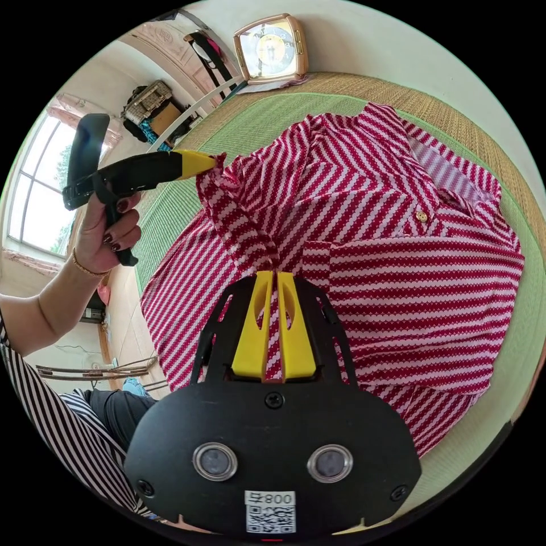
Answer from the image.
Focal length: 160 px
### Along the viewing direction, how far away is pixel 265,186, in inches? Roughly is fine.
Around 8 inches

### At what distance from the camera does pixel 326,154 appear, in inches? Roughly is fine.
Around 7 inches

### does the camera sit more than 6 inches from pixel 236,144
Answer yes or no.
Yes

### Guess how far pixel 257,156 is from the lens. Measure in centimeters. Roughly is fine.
Around 21 centimeters

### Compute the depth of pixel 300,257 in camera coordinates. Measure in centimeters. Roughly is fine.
Around 16 centimeters

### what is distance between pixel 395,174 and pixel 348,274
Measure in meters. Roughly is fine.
Around 0.14 meters

